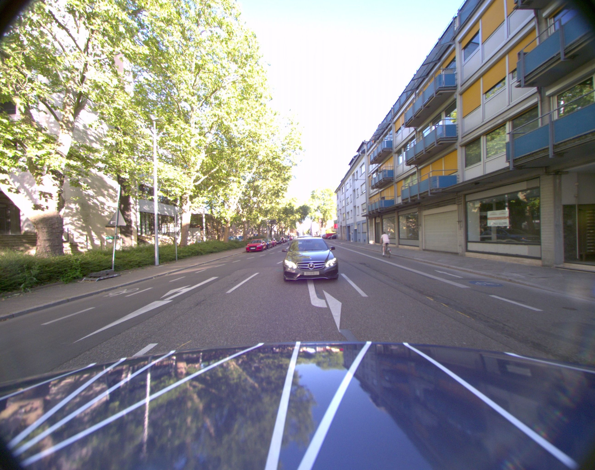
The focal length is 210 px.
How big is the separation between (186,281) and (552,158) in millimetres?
12765

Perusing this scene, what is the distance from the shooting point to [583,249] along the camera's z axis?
7091mm

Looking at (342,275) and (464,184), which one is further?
(464,184)

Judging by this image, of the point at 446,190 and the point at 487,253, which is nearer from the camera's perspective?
the point at 487,253

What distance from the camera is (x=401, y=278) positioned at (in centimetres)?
778

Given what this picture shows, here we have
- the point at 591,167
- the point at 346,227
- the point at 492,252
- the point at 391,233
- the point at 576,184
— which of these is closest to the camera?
the point at 591,167

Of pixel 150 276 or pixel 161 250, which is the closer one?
pixel 150 276

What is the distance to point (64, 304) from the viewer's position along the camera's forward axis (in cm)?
594

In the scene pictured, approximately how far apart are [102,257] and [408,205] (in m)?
19.3

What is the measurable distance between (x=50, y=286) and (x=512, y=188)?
1793 cm

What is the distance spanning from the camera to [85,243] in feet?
52.7

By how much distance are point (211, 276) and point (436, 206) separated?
14.1 m

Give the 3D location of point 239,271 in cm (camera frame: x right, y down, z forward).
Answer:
(-299, 171, 1059)

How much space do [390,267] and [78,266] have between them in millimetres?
13277

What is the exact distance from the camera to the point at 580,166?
6.42 meters

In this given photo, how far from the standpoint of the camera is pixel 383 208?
1947 centimetres

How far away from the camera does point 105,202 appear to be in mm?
17714

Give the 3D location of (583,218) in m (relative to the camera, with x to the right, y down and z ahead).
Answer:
(9.67, -0.64, 7.10)

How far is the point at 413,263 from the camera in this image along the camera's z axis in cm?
1139

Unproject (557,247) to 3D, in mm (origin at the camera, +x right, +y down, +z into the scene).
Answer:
(8882, 350, 7186)

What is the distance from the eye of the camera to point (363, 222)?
30723mm

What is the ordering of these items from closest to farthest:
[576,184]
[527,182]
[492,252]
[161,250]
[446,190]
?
[576,184]
[527,182]
[492,252]
[446,190]
[161,250]

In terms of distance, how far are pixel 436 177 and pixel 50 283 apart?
17.5 m
